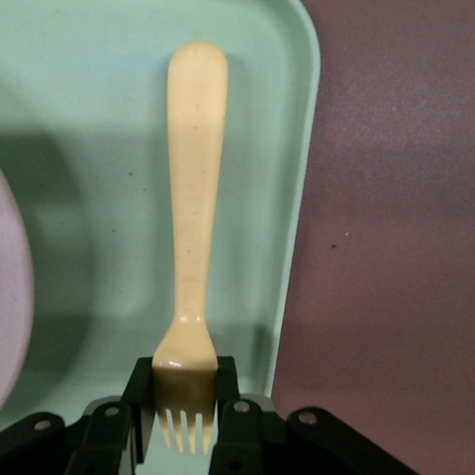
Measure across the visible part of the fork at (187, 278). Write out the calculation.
Actual size ~ 15.3 cm
Edges: (181, 451), (196, 41)
Size in the image = sqrt((196 - 181)**2 + (451 - 41)**2) = 410 px
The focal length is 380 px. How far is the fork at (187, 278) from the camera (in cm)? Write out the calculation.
Depth = focal length * actual size / size in the image = 380 * 15.3 / 410 = 14.2 cm
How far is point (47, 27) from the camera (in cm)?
14.4
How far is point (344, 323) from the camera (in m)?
0.17
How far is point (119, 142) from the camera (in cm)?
15.4
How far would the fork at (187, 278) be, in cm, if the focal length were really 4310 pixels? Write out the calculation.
Depth = focal length * actual size / size in the image = 4310 * 15.3 / 410 = 160.8 cm
